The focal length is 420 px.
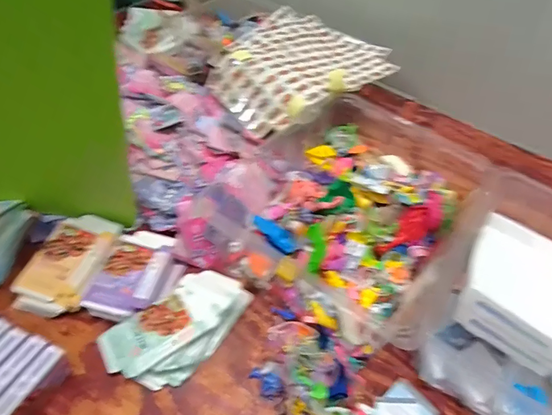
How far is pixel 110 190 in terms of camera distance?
114.1 centimetres

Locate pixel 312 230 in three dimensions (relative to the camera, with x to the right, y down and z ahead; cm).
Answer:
(6.0, 3.8, 69.8)

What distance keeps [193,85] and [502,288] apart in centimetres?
74.5

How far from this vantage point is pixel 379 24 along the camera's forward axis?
1096 millimetres

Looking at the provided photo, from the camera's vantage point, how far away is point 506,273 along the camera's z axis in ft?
2.57

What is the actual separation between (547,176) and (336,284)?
718 mm

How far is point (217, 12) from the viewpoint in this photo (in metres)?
1.11

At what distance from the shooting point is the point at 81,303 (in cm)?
60.2

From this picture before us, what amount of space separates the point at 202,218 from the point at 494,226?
1.794 feet

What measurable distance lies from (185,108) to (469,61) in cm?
71.4

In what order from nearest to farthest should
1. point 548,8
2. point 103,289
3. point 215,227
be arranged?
point 103,289 < point 215,227 < point 548,8

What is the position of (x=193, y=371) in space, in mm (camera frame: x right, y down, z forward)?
(-113, 225, 582)

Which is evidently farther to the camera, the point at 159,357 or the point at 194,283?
the point at 194,283

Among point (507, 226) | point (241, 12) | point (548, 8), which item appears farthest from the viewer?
point (241, 12)

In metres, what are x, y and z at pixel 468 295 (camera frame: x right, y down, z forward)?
(0.257, 0.117, 0.567)

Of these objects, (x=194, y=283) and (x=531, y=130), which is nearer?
(x=194, y=283)

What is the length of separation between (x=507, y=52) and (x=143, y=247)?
942mm

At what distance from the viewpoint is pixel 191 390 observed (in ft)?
1.89

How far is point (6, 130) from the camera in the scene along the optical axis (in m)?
0.84

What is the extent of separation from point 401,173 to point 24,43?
74.5 centimetres

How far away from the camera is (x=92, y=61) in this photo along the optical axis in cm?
97.9

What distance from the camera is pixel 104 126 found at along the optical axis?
1.08 meters

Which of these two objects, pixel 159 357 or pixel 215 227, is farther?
pixel 215 227
